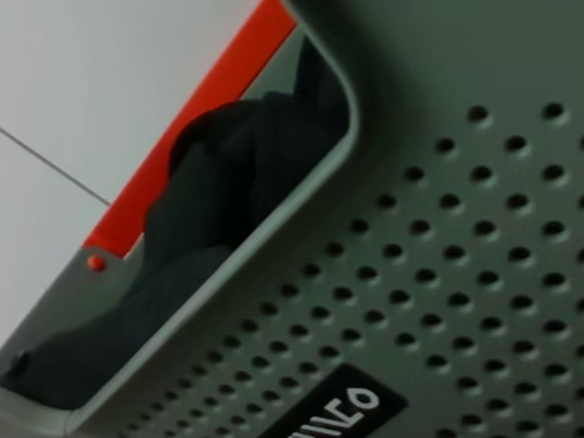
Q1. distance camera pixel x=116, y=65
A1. The depth is 54.1cm.

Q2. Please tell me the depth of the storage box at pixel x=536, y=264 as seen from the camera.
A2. Around 19.2cm.

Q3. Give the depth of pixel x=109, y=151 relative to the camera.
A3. The camera is 58.9cm from pixel x=109, y=151.

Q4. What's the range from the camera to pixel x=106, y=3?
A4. Pixel x=106, y=3 sits about 51.5cm away.

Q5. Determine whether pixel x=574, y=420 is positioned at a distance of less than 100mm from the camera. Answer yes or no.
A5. no

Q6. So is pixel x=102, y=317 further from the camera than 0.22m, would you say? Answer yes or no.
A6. yes

